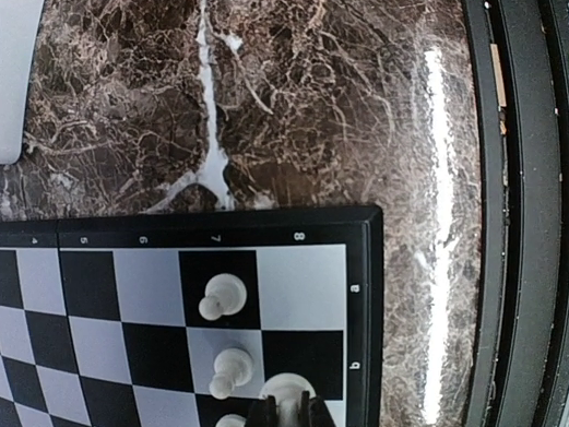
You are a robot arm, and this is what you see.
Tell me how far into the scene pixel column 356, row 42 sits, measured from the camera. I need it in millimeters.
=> 143 millimeters
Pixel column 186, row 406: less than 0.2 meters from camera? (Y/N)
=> Y
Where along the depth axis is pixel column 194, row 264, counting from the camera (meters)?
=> 0.142 meters
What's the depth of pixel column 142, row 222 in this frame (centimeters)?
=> 14.5 centimeters
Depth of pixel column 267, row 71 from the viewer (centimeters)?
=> 14.9 centimeters
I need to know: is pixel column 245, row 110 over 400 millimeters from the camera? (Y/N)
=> N
